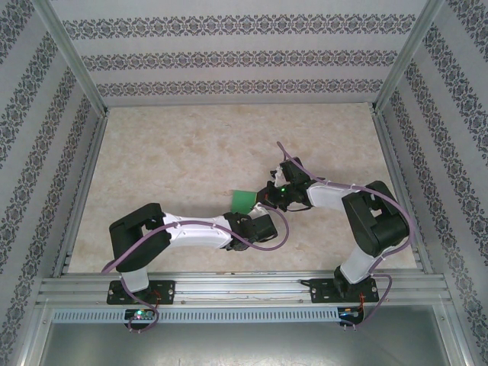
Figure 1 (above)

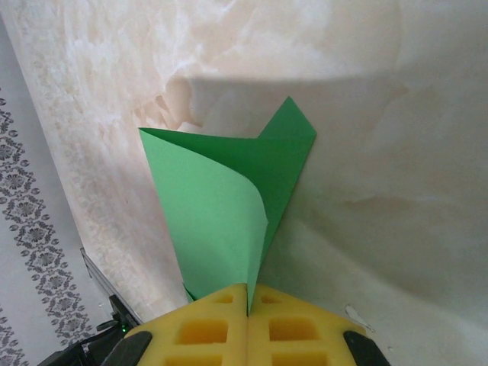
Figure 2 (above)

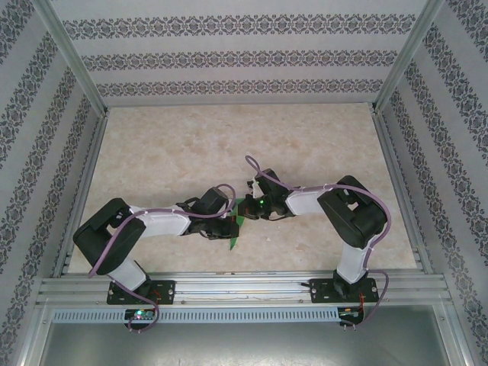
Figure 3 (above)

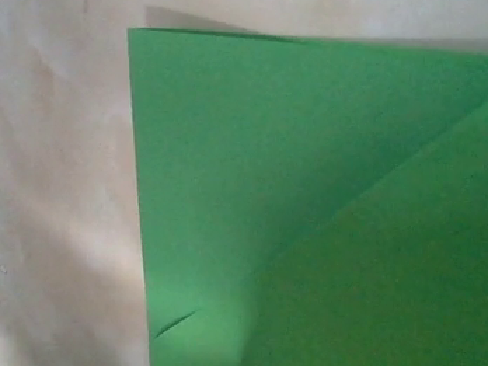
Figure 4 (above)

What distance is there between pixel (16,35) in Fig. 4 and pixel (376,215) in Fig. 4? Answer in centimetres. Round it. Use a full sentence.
The distance from pixel (16,35) in Fig. 4 to pixel (376,215) in Fig. 4 is 10 centimetres.
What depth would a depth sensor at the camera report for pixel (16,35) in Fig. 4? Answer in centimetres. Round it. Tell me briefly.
The depth at pixel (16,35) in Fig. 4 is 13 centimetres.
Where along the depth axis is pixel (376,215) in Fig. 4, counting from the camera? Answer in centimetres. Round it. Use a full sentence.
The camera is separated from pixel (376,215) in Fig. 4 by 7 centimetres.
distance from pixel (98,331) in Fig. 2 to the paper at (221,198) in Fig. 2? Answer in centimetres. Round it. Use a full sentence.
Measured point to point, pixel (98,331) in Fig. 2 and the paper at (221,198) in Fig. 2 are 47 centimetres apart.
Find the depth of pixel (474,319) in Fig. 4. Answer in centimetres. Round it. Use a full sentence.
Along the camera's viewing axis, pixel (474,319) in Fig. 4 is 6 centimetres out.
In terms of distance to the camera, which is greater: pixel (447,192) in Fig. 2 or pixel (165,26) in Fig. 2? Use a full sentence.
Between pixel (447,192) in Fig. 2 and pixel (165,26) in Fig. 2, the object deeper in the scene is pixel (165,26) in Fig. 2.
